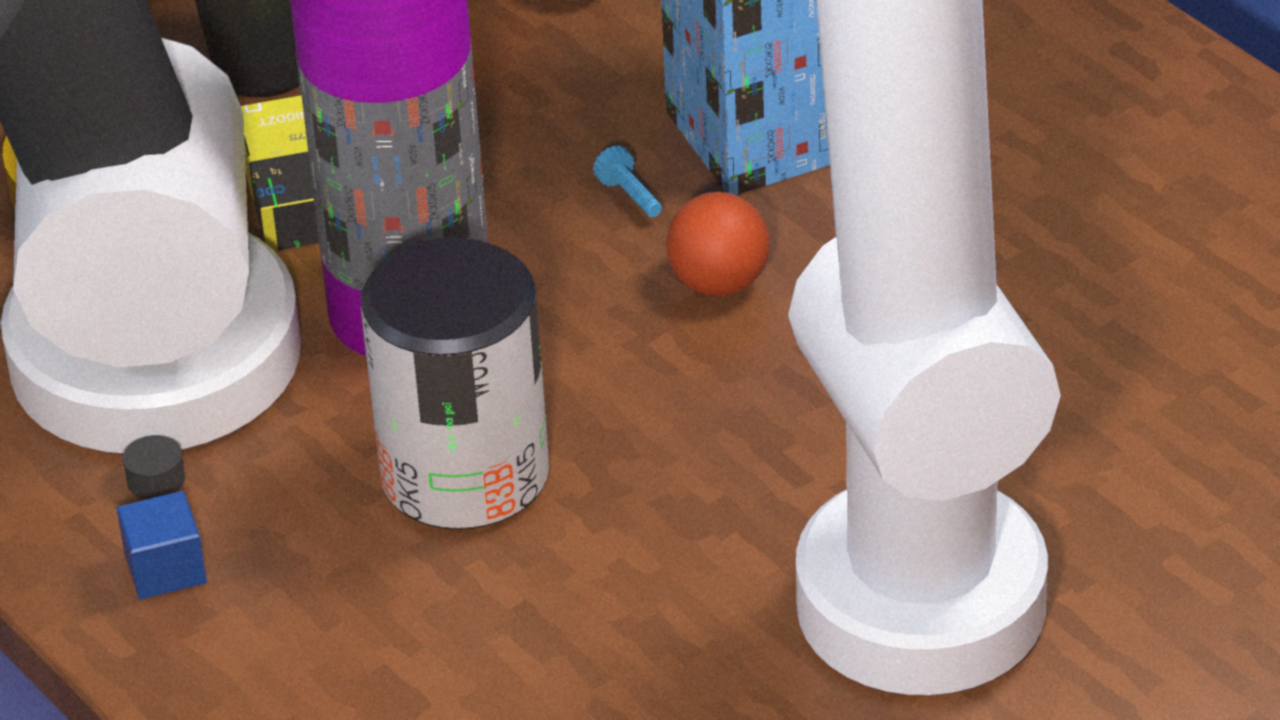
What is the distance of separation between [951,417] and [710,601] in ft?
0.61

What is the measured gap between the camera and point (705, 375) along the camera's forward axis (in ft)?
6.19

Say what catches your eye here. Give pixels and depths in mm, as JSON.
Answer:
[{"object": "can", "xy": [456, 382], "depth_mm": 1757}, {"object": "block", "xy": [161, 545], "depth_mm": 1778}]

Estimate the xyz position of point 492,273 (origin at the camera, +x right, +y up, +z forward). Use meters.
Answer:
(-0.062, 0.037, 1.776)

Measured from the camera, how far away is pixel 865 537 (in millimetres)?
1717

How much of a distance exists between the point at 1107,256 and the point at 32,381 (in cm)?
49.4

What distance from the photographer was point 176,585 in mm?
1795

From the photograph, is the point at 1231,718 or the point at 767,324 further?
the point at 767,324

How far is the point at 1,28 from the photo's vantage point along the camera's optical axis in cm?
141.0

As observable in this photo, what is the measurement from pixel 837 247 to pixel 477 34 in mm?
485

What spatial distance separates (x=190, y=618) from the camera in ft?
5.86

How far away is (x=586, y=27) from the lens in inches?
81.93

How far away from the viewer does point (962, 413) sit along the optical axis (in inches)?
64.56

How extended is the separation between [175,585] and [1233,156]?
1.807ft

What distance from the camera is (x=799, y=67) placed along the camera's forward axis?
1.95 metres

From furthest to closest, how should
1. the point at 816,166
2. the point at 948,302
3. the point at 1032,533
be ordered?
1. the point at 816,166
2. the point at 1032,533
3. the point at 948,302

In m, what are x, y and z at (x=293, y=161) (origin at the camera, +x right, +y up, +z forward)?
(-0.162, 0.093, 1.968)

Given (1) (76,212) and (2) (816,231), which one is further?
(2) (816,231)
